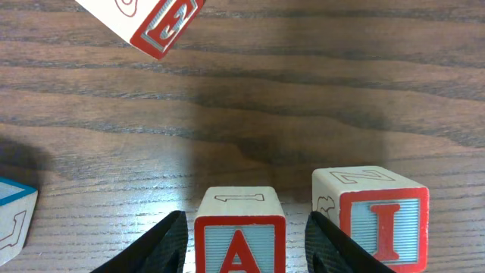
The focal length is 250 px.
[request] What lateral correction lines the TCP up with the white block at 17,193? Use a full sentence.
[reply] Measured sideways from the fingers, the position of the white block at 17,193 is 9.0 cm left.
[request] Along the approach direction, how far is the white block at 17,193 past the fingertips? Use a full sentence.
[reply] Looking down the gripper's axis, the fingertips are behind the white block at 17,193 by 0.7 cm.
